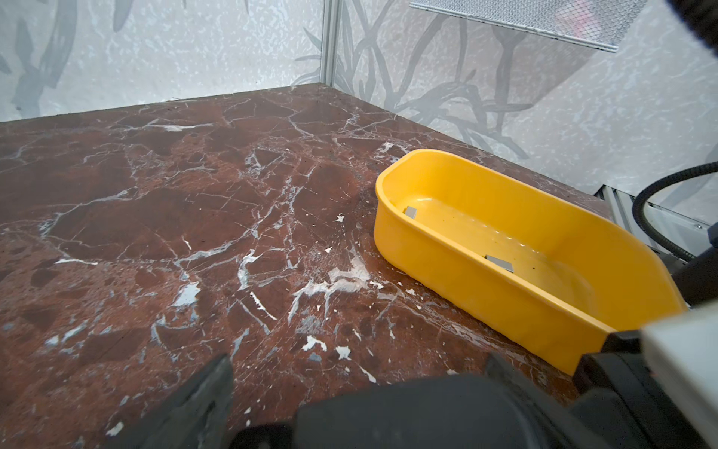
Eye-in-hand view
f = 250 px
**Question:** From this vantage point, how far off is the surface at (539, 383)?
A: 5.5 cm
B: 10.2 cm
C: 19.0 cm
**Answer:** C

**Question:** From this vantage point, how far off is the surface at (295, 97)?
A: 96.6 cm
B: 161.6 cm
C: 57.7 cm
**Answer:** C

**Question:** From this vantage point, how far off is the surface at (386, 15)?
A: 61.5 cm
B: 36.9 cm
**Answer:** A

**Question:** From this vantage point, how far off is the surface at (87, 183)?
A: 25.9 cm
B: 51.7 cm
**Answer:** A

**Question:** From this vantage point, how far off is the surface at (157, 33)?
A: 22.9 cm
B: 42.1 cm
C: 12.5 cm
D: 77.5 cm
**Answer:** B

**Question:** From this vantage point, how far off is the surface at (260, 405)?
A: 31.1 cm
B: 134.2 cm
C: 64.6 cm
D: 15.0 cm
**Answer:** D

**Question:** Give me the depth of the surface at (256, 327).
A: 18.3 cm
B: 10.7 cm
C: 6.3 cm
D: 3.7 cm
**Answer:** A

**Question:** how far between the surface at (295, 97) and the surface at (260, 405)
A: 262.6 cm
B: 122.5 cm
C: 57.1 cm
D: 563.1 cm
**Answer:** C

